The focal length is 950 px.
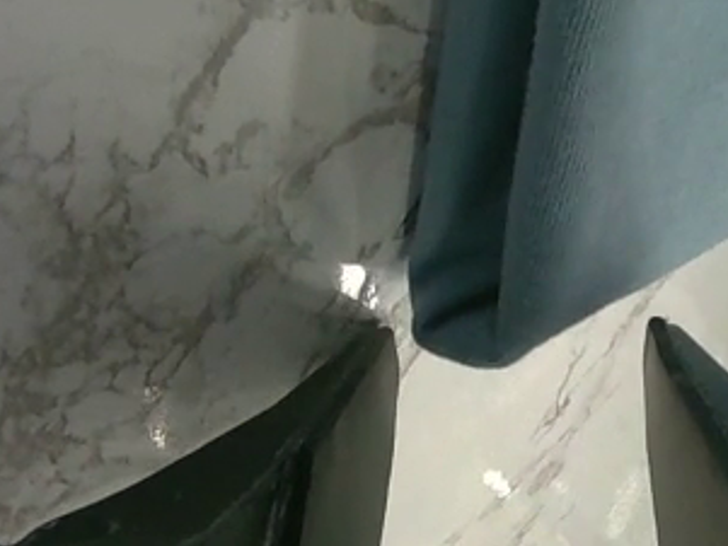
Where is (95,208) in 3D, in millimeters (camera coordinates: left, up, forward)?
(27, 7, 104)

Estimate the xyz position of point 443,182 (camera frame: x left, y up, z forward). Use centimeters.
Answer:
(-1.1, 1.3, 13.2)

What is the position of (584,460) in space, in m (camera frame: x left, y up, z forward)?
(-0.060, -0.051, 0.256)

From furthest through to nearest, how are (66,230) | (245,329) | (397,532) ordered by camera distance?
(397,532) → (245,329) → (66,230)

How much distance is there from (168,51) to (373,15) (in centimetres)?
2.5

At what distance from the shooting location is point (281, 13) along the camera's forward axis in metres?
0.102

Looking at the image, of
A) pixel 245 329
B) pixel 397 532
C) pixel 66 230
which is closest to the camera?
pixel 66 230

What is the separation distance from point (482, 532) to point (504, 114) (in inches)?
5.65

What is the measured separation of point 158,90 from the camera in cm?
9.9

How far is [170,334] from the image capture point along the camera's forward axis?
0.124 m

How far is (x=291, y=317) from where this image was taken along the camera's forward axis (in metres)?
0.137

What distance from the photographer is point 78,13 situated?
0.293ft

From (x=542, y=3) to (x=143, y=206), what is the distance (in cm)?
5.1

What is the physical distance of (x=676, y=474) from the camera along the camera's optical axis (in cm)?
11.3

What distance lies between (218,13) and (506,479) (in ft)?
0.516

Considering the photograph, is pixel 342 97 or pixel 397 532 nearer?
pixel 342 97

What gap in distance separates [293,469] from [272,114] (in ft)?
0.134

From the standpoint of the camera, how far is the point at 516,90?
124mm

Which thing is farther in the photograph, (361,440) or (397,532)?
(397,532)

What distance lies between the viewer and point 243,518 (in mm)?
79

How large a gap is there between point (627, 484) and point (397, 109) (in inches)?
8.40

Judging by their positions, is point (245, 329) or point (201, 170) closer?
point (201, 170)

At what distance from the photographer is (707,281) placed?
9.05 inches
